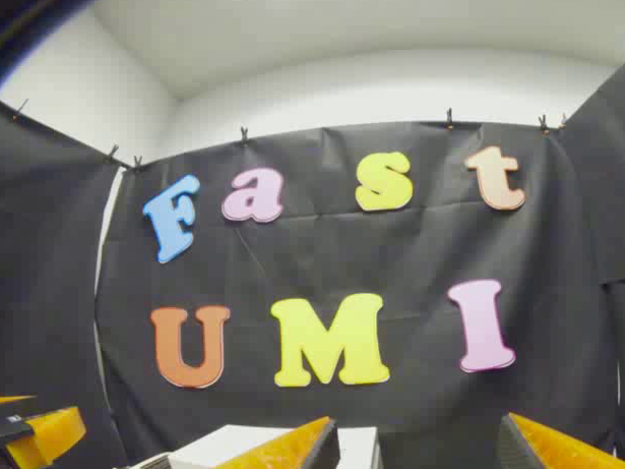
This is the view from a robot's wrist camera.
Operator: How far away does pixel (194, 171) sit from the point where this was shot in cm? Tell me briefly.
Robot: Pixel (194, 171) sits 117.3 centimetres from the camera.
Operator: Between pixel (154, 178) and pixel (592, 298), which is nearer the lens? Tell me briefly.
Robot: In the comparison between pixel (592, 298) and pixel (154, 178), the closer to the camera is pixel (592, 298).
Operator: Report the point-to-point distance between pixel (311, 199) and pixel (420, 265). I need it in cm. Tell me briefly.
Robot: Pixel (311, 199) and pixel (420, 265) sit about 44.6 centimetres from each other.
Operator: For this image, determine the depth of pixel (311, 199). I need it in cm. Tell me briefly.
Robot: From the lens, pixel (311, 199) is about 111.6 centimetres away.
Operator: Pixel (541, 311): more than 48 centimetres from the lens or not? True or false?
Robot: True.
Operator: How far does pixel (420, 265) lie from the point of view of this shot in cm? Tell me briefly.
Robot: Pixel (420, 265) appears at a camera distance of 92.5 centimetres.
